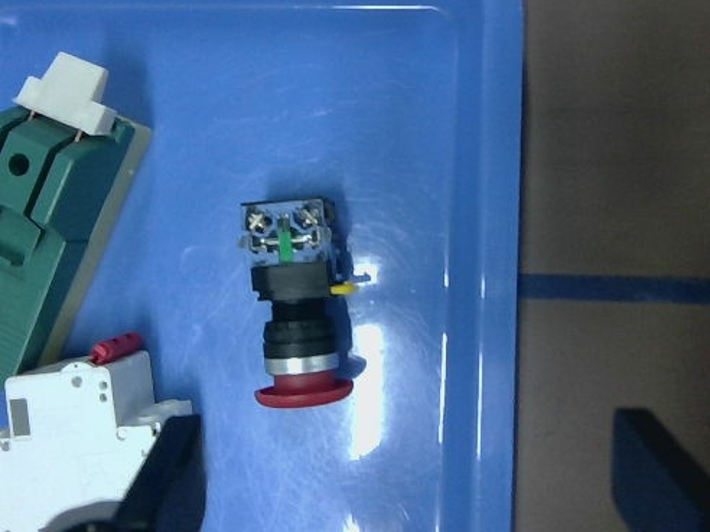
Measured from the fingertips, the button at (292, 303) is 106 mm away.
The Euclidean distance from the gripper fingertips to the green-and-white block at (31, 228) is 182 mm.
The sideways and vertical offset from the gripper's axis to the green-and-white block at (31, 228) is 141 mm to the left and 29 mm up.
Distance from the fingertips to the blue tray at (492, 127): 125 mm.
